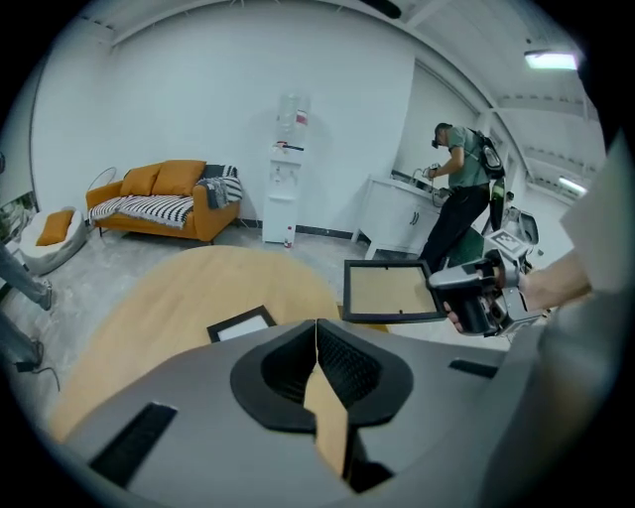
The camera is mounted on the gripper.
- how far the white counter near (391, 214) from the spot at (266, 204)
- about 3.6 feet
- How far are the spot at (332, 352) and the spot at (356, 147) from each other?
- about 5.6 feet
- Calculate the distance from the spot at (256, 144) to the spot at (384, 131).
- about 4.3 feet
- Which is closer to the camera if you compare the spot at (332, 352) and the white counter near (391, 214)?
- the spot at (332, 352)
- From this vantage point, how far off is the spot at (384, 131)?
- about 4.1 feet
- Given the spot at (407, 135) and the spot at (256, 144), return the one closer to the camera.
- the spot at (256, 144)
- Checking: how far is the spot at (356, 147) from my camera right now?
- about 4.3 feet
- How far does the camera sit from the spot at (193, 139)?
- about 3.4 feet
